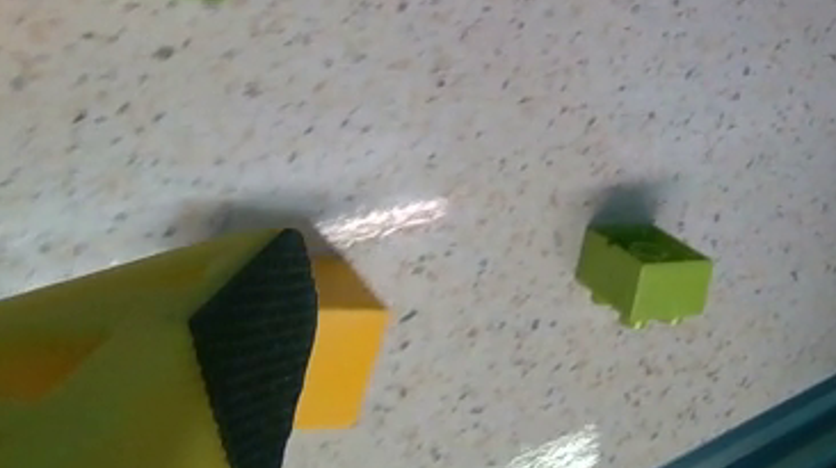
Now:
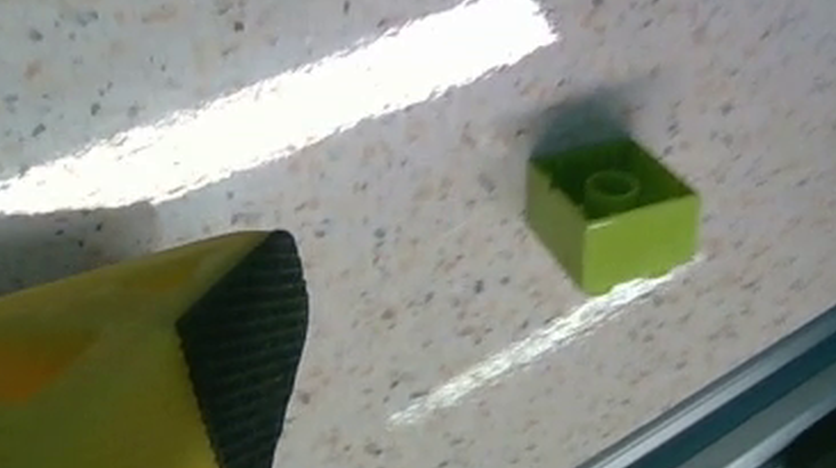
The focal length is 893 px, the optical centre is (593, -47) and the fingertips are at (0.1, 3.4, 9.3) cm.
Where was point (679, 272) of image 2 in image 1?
[668, 348]
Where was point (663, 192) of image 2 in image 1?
[688, 256]
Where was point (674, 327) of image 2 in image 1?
[656, 398]
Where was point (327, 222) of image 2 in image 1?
[454, 245]
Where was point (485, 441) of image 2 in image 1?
out of view
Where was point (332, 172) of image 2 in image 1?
[467, 205]
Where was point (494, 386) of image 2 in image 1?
[528, 418]
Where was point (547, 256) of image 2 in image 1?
[585, 309]
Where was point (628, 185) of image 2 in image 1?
[660, 251]
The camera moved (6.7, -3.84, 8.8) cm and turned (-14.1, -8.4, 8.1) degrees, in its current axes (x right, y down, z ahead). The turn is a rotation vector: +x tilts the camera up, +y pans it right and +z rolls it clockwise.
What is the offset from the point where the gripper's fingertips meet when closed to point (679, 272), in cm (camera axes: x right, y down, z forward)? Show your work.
Same point in image 1: (668, 348)
Lens distortion: small
Corrected for the turn = (668, 348) rotated by (14.1, 8.4, -8.1) degrees = (830, 91)
Shift in y = 91 − 272 = -181 px
Pixels from centre = 91 − (-47) = 138 px
Depth = (focal length × move down − pixels from centre × move ahead) / shift = (893 × (-3.84) − 138 × 8.8) / (-181) = (-3429.12 − 1214.4) / (-181) = -4643.52 / (-181) = 25.7 cm
Right of the camera = (x − centre x) × depth / focal length = (679 − 593) × 25.7 / 893 = 2.5 cm
Down from the camera = (y − centre y) × depth / focal length = (272 − (-47)) × 25.7 / 893 = 9.2 cm
Offset = (right, down, depth) − fingertips = (2.5, 9.2, 25.7) − (0.1, 3.4, 9.3) = (2.4, 5.8, 16.4) cm
Is that point where the fingertips would close? no
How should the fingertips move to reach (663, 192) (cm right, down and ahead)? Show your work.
Same point in image 1: (688, 256)
Lens distortion: small
Corrected for the turn = (688, 256) rotated by (14.1, 8.4, -8.1) degrees = (842, 6)
Shift in y = 6 − 192 = -186 px
Pixels from centre = 6 − (-47) = 53 px
Depth = (focal length × move down − pixels from centre × move ahead) / shift = (893 × (-3.84) − 53 × 8.8) / (-186) = (-3429.12 − 466.4) / (-186) = -3895.52 / (-186) = 20.9 cm
Right of the camera = (x − centre x) × depth / focal length = (663 − 593) × 20.9 / 893 = 1.6 cm
Down from the camera = (y − centre y) × depth / focal length = (192 − (-47)) × 20.9 / 893 = 5.6 cm
Offset = (right, down, depth) − fingertips = (1.6, 5.6, 20.9) − (0.1, 3.4, 9.3) = (1.5, 2.2, 11.6) cm
Is that point where the fingertips would close? no
